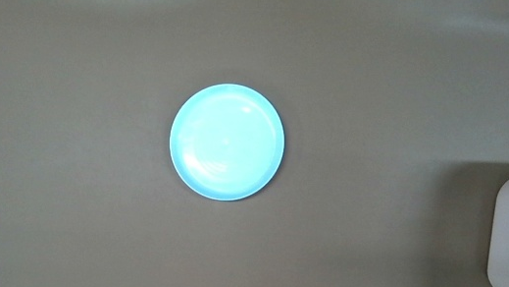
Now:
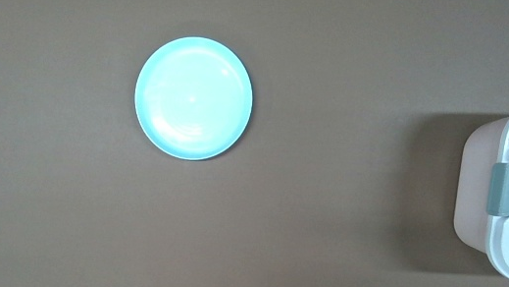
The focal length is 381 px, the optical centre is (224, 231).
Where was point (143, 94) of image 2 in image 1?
[178, 136]
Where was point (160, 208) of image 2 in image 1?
[188, 246]
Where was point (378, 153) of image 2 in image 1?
[408, 200]
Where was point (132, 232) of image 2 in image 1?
[160, 269]
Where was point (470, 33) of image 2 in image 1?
[501, 86]
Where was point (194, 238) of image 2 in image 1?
[221, 277]
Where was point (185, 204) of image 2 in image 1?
[214, 243]
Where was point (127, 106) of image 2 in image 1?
[162, 147]
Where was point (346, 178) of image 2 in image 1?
[376, 223]
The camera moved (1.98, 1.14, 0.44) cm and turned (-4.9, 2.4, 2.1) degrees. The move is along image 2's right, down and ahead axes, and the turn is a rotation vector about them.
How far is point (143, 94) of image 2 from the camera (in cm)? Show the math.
In image 1: (178, 136)
Lens distortion: small
Corrected for the turn = (178, 136) rotated by (4.9, -2.4, -2.1) degrees = (156, 102)
Parallax in x = 156 - 143 = 13 px
Pixels from centre = 156 - 224 = -68 px
Depth = (focal length * move right - pixels from centre * move ahead) / parallax = (381 * 1.98 - (-68) * 0.44) / 13 = (754.38 - (-29.92)) / 13 = 784.3 / 13 = 60.3 cm
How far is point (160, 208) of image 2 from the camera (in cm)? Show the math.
In image 1: (188, 246)
Lens distortion: small
Corrected for the turn = (188, 246) rotated by (4.9, -2.4, -2.1) degrees = (172, 215)
Parallax in x = 172 - 160 = 12 px
Pixels from centre = 172 - 224 = -52 px
Depth = (focal length * move right - pixels from centre * move ahead) / parallax = (381 * 1.98 - (-52) * 0.44) / 12 = (754.38 - (-22.88)) / 12 = 777.26 / 12 = 64.8 cm
